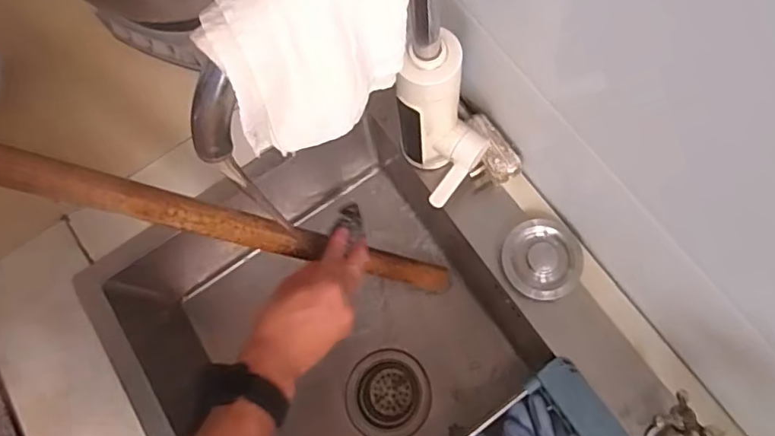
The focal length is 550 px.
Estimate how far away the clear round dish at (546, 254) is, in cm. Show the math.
Edge pixels: (541, 217), (541, 302)
Actual size ≈ 9.0 cm
Size in the image = 302 − 217 = 85 px
Distance = focal length × actual size ÷ size in the image = 550 × 9.0 ÷ 85 = 58.2 cm
